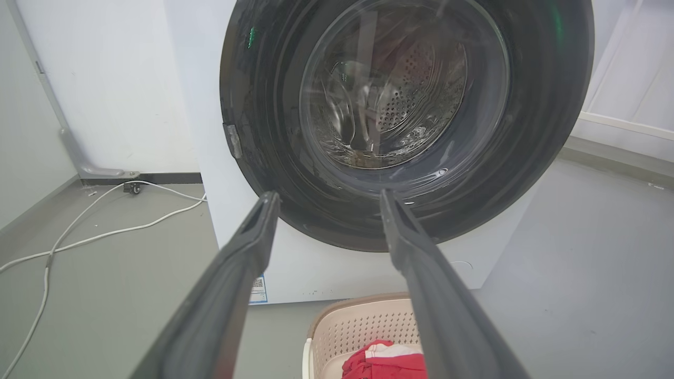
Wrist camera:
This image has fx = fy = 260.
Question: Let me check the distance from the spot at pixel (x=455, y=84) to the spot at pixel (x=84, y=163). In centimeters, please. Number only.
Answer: 135.7

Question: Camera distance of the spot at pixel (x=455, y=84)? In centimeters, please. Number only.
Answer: 41.5

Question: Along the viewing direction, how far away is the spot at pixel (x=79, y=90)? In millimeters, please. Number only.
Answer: 860

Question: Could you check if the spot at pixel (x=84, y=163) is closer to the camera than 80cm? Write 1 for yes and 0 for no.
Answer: 0

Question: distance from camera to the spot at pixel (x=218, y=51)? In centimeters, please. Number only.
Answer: 31.8

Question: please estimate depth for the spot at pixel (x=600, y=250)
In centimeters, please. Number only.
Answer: 82.5

